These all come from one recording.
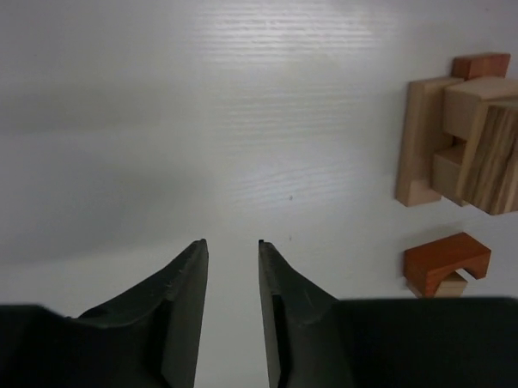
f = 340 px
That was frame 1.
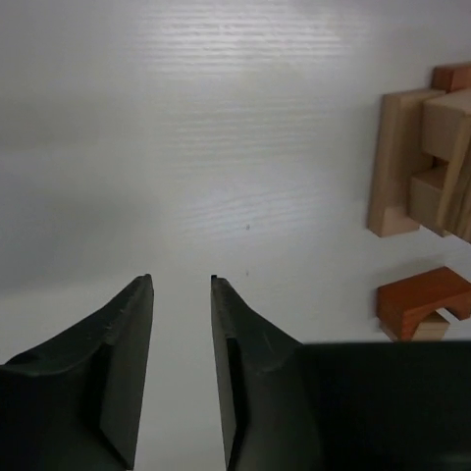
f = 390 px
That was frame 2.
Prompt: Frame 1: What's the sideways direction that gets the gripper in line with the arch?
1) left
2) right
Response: 2

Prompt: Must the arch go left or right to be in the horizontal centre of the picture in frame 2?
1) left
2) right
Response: 1

